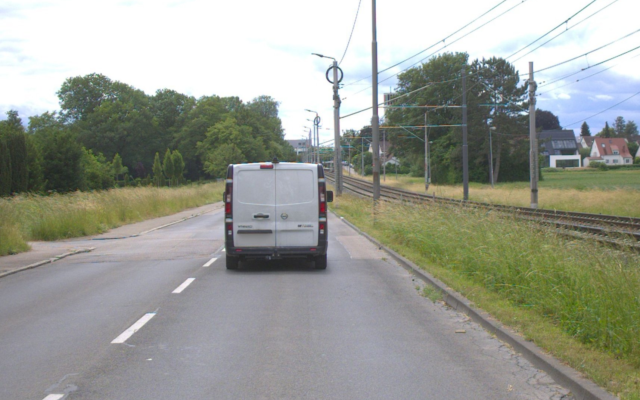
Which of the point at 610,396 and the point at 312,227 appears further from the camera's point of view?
the point at 312,227

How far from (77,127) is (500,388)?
2589 inches

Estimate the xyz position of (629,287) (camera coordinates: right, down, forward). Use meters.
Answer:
(2.43, 0.68, 10.06)

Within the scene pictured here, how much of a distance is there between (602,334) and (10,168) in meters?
57.9

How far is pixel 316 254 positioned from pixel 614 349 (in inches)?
449

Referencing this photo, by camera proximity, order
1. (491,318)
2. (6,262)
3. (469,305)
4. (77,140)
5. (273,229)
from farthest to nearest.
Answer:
(77,140), (6,262), (273,229), (469,305), (491,318)

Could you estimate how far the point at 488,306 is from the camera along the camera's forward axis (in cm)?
1514

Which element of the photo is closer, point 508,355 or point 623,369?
point 623,369

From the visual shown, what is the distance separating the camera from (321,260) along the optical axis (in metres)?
22.5

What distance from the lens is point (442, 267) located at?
22.1 metres

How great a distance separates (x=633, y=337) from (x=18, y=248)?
22.5m

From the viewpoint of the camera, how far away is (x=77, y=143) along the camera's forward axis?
72.8 m

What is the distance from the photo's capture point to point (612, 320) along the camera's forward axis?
11147mm

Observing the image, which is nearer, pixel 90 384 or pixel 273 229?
pixel 90 384

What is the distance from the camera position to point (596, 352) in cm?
1080

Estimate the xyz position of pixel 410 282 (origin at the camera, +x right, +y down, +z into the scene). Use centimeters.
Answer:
(143, 129, 2007)

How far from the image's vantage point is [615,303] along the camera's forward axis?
36.4 feet

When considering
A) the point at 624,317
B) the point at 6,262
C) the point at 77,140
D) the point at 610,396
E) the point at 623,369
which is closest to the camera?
the point at 610,396

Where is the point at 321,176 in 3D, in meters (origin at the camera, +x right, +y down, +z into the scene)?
(0.02, -0.40, 22.05)

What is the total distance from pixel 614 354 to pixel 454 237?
906cm

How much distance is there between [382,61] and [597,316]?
29.2 metres

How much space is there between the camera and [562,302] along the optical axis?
42.5ft

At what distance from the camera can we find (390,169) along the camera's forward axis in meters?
40.8
